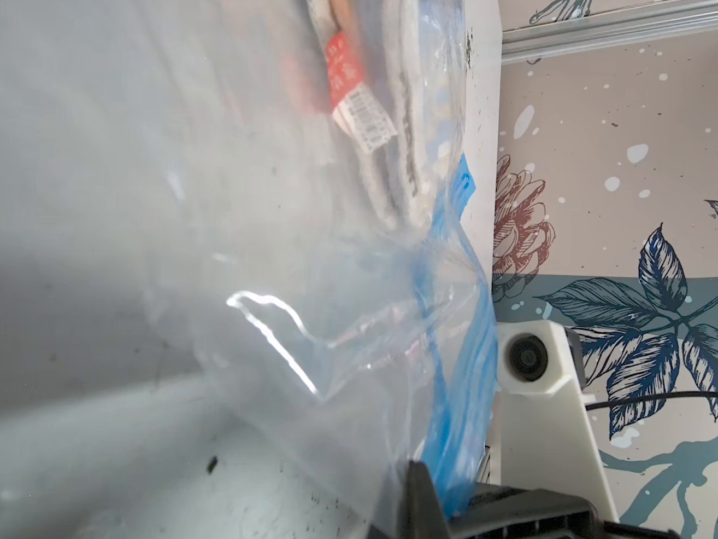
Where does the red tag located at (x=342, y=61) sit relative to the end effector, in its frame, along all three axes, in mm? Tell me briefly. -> 21 mm to the left, 90 mm up and 79 mm forward in the gripper frame.
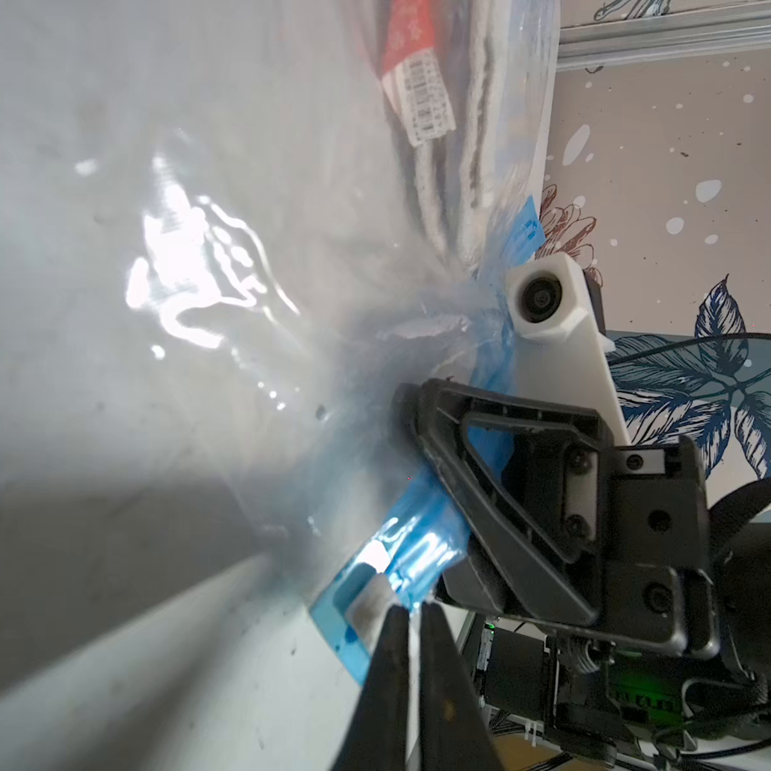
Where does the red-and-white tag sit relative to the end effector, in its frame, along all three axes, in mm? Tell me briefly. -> 3 mm to the left, 101 mm up and 70 mm forward in the gripper frame.
